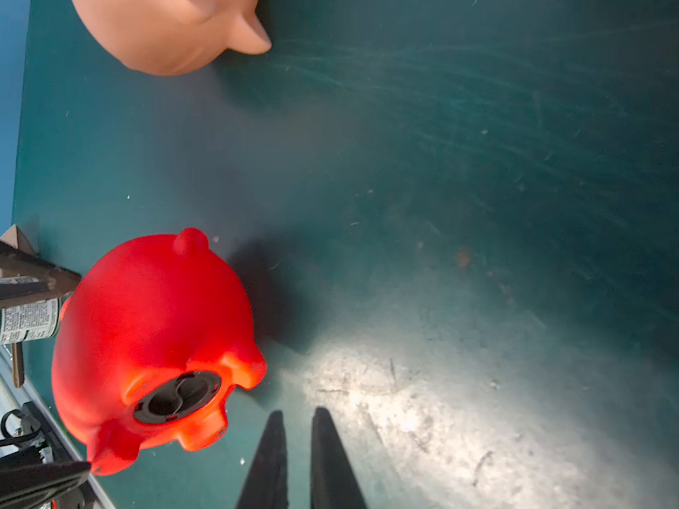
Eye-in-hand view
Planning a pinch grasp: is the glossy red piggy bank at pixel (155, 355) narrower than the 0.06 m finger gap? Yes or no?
No
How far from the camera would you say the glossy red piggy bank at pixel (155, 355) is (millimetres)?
I'd estimate 164 mm.
